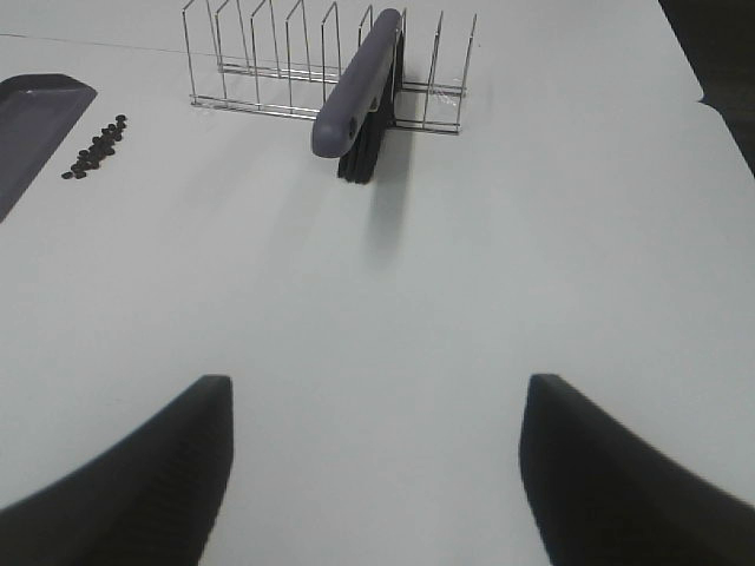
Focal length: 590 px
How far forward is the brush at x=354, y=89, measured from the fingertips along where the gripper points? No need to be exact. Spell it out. thirty-eight centimetres
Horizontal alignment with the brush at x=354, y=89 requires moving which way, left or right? left
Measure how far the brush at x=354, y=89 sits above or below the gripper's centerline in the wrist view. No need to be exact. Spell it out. up: three centimetres
